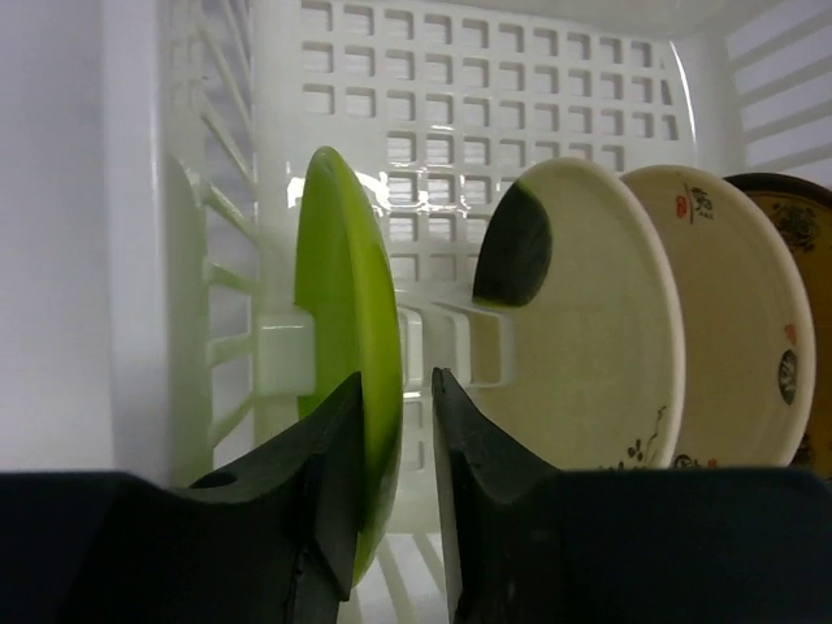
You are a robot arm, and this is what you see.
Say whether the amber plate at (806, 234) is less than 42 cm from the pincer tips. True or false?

true

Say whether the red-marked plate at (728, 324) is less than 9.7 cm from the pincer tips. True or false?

false

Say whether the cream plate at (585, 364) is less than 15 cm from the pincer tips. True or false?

true

